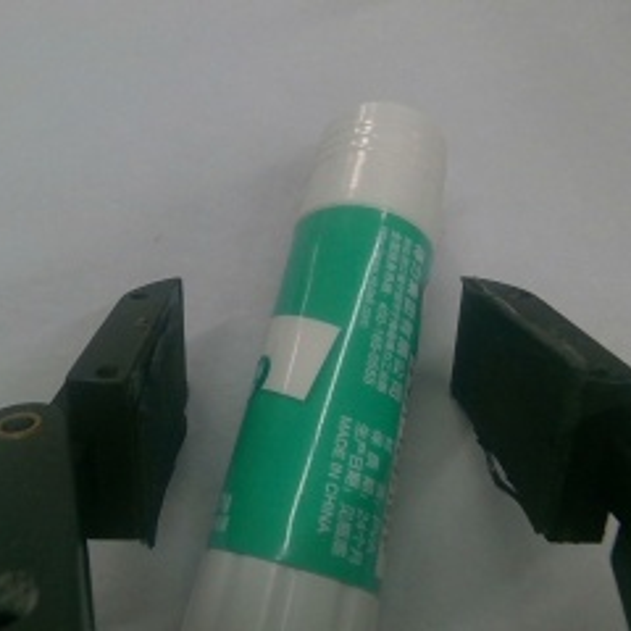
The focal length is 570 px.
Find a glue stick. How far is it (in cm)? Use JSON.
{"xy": [293, 563], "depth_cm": 7.2}
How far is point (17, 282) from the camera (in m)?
0.119
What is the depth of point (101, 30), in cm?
15.6
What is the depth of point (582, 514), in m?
0.070
